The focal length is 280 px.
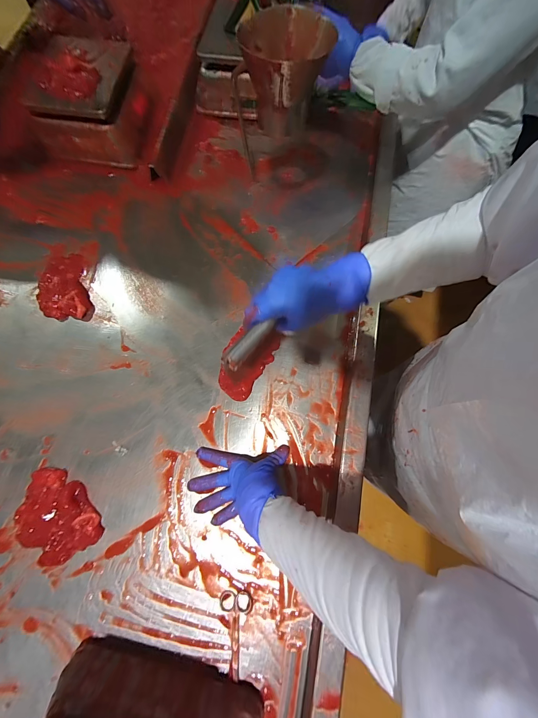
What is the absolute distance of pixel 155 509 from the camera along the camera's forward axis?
480mm

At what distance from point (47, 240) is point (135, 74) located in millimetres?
443

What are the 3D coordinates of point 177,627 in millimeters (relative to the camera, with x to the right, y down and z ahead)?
(-143, 419, 437)

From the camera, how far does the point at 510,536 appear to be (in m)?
0.174

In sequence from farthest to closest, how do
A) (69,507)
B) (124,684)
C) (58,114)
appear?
1. (58,114)
2. (69,507)
3. (124,684)

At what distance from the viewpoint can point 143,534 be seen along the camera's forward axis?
47.2cm

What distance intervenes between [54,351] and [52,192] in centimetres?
40.6

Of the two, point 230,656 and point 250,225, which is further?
point 250,225

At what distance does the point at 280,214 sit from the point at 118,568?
742 millimetres

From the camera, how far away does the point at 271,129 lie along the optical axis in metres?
0.471

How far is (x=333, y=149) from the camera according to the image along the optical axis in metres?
0.689

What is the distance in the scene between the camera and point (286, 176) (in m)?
0.659

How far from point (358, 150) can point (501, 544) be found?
2.613ft

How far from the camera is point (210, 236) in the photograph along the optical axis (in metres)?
0.638

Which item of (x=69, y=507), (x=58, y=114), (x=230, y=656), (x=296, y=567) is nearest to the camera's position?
(x=296, y=567)

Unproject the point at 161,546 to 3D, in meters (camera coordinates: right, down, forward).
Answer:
(-0.179, 0.312, 0.466)

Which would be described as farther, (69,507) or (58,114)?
(58,114)

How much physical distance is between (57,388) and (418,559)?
1.308m

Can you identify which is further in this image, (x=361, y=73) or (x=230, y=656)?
(x=361, y=73)

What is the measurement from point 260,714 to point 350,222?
0.849m

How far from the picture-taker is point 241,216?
0.638 metres

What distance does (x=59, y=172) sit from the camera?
27.05 inches

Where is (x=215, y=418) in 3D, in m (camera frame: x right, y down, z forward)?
(-0.099, 0.110, 0.516)
